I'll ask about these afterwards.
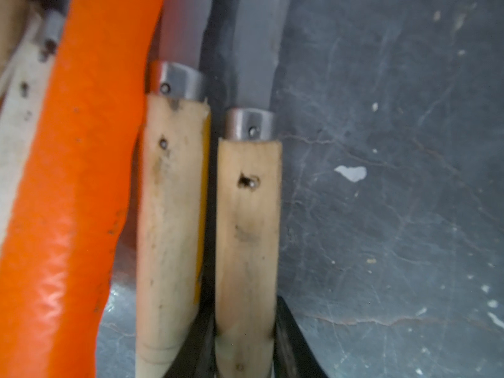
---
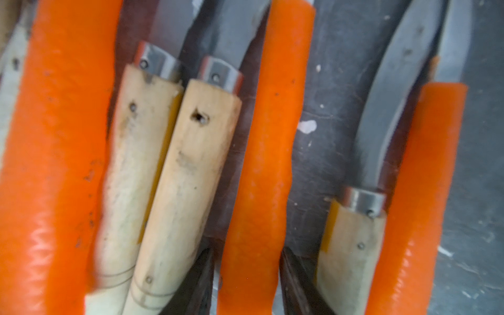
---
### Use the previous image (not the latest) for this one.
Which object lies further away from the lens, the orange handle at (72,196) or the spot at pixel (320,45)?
spot at pixel (320,45)

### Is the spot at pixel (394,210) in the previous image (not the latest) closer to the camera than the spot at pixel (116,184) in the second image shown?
No

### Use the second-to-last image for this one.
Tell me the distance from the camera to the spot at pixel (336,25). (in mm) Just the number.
69

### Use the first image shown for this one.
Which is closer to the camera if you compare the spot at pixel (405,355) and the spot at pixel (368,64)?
spot at pixel (368,64)

